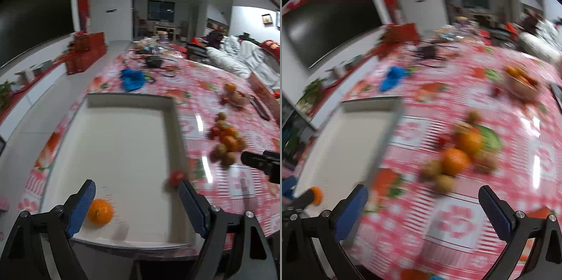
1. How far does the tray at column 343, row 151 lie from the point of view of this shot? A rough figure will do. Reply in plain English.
Its depth is about 25 cm.
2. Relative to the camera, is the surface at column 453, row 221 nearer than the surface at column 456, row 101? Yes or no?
Yes.
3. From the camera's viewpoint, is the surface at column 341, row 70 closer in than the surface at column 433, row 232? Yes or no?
No.
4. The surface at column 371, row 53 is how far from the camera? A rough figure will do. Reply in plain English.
Close to 179 cm.
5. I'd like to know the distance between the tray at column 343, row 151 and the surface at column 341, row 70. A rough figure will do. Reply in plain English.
180 cm or so.
